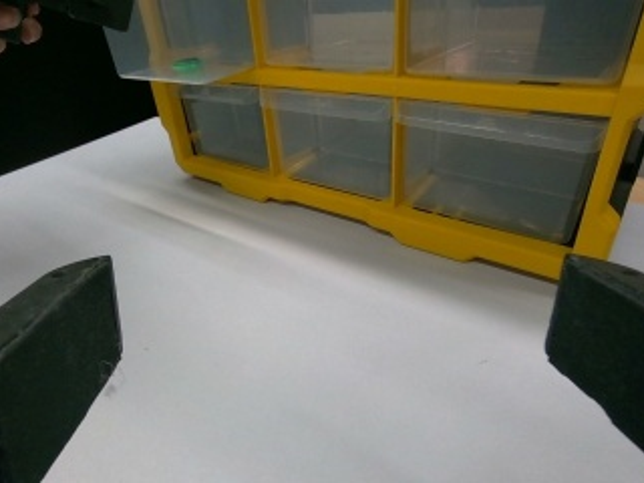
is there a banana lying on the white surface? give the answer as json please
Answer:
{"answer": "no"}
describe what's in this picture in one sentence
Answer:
a yellow-framed organizer with clear plastic drawers stands on a white surface, with one upper drawer pulled open holding something small and green, and dark gripper jaws at both sides.
Say the depth of the point at (548, 65). [centimeters]
Answer:
23.5 cm
Estimate how far from the lens the point at (308, 314) is. [centimeters]
Answer:
27.5 cm
how far away is the cabinet at (429, 91) from the camera in this shot
[centimeters]
Answer:
27.0 cm
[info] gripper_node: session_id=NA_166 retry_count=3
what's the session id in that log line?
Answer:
the session id is NA_166.
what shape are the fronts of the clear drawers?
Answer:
the drawer fronts are roughly rectangular.
